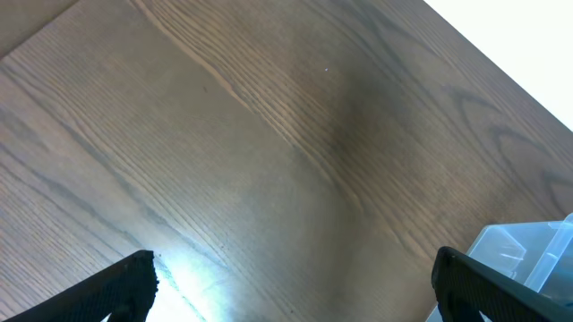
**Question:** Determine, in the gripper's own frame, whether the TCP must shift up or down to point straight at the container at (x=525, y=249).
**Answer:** down

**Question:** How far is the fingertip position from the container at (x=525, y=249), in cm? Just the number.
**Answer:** 40.6

